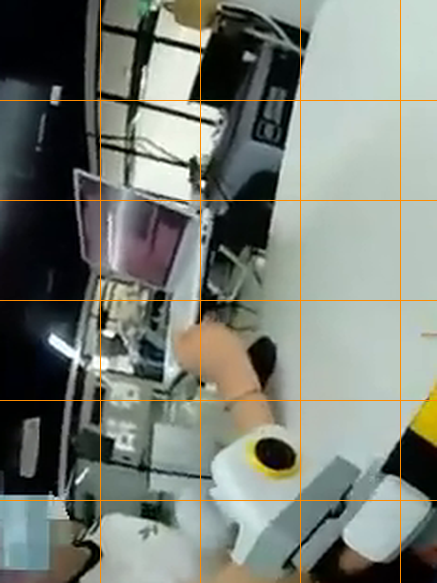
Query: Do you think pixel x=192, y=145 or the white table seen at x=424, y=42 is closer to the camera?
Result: white table seen at x=424, y=42
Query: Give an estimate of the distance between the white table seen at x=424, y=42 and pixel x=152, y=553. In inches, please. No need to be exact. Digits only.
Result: 29
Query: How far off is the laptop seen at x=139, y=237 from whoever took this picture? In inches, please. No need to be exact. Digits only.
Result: 30
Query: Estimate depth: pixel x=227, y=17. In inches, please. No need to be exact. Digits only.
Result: 88
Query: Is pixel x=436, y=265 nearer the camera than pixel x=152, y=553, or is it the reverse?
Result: pixel x=436, y=265
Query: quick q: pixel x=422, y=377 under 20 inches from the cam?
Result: yes
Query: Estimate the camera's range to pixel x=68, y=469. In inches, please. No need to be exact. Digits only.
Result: 206
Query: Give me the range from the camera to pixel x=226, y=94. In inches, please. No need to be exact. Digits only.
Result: 146
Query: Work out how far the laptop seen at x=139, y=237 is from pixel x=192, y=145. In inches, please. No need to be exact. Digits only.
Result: 173
